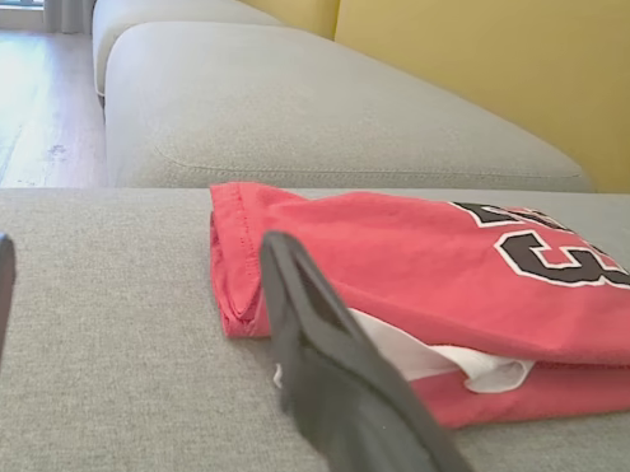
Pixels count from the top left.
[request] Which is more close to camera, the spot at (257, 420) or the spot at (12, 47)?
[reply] It looks like the spot at (257, 420) is nearer.
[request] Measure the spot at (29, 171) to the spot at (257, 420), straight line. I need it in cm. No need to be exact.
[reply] I get 135 centimetres.
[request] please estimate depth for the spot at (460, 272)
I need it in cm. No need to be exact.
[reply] Close to 34 centimetres.
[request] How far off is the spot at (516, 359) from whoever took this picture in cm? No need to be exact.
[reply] Its depth is about 30 centimetres.
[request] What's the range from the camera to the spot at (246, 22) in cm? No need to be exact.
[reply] Around 169 centimetres.
